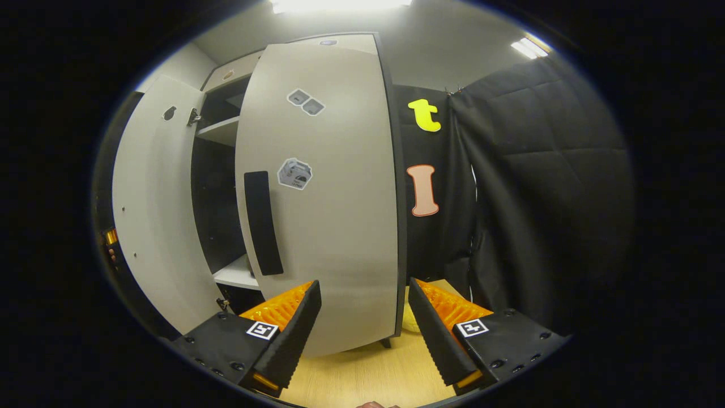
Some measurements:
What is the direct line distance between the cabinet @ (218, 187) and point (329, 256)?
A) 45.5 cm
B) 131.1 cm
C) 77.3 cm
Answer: A
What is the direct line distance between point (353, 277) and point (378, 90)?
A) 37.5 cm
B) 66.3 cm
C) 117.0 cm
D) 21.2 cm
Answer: A
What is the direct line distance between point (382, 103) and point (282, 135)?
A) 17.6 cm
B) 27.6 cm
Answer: A
